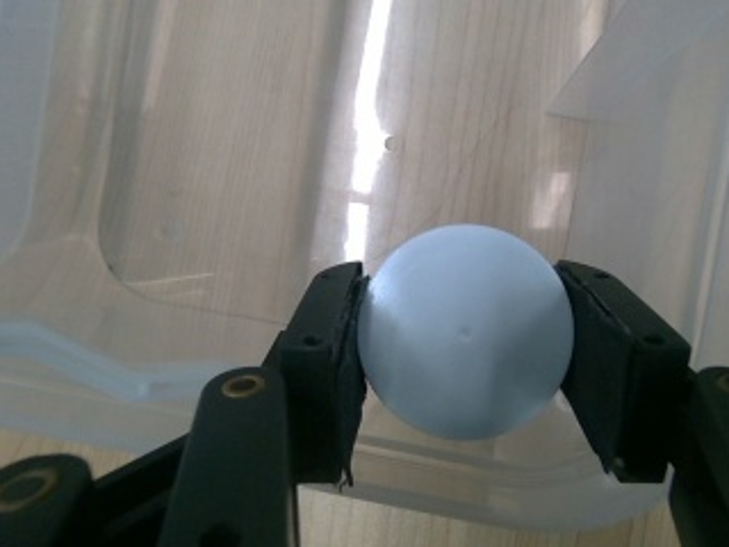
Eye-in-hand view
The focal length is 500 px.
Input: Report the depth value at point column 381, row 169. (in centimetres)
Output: The camera is 18.1 centimetres from point column 381, row 169.
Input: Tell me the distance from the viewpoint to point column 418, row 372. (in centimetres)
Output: 8.6 centimetres from the camera.
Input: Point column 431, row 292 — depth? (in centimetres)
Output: Roughly 8.6 centimetres from the viewpoint.
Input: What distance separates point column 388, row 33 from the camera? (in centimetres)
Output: I'd say 17.9 centimetres.
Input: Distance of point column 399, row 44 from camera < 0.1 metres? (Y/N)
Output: N.
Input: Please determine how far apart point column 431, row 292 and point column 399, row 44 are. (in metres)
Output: Around 0.126 metres, point to point.
